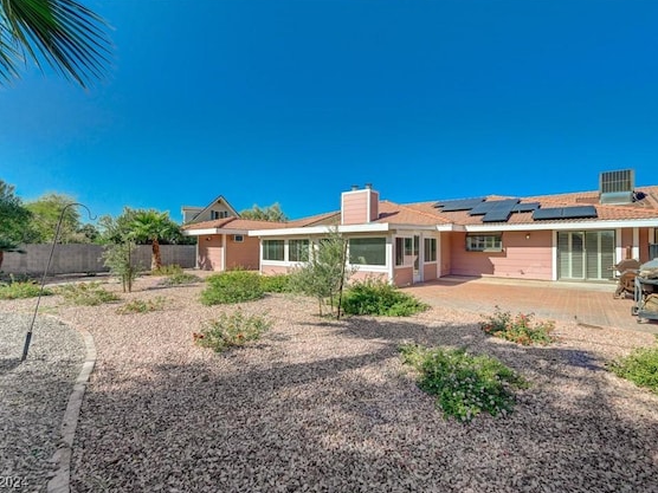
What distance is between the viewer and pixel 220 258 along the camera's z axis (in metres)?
20.4

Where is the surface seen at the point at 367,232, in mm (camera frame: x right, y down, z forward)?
(1624, -595, 12653)

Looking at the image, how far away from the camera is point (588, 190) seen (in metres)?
16.9

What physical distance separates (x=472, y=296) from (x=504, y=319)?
4.32m

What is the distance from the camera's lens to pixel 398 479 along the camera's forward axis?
2.17m

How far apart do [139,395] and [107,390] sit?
0.46 metres

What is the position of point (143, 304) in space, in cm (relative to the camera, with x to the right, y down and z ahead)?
(-501, 157, 850)

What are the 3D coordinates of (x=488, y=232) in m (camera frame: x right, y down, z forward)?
(7.69, -0.69, 14.39)

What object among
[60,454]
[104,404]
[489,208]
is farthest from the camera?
[489,208]

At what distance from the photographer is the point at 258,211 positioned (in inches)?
1769

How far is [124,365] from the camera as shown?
14.7 ft

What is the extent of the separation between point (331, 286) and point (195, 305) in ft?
14.7

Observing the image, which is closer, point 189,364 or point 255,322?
point 189,364

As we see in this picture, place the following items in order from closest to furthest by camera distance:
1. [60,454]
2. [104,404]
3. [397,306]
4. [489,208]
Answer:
[60,454]
[104,404]
[397,306]
[489,208]

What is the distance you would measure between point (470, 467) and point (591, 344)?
450 centimetres

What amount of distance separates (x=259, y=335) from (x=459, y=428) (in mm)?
3871

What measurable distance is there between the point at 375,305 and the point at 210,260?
54.3 ft

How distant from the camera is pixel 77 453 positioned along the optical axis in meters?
2.54

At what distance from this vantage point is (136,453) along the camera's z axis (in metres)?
2.52

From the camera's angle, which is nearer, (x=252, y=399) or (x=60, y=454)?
(x=60, y=454)

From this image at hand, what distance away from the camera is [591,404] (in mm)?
3161

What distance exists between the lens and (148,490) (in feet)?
6.97

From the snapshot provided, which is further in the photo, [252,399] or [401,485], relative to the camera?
[252,399]
